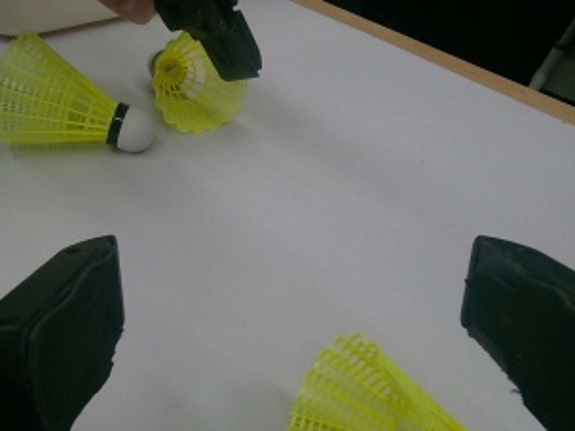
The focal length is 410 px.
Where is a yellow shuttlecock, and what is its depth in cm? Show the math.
Position in the image: (198, 99)
Opposite edges: (153, 57), (228, 120)
Span in pixels = √((228 - 153)² + (120 - 57)²) = 98 px
Actual span ≈ 6.8 cm
Depth = focal length · actual span / span in pixels = 410 · 6.8 / 98 = 28.4 cm
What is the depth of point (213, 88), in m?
0.285
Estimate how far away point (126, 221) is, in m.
0.215
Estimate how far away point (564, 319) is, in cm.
6.7
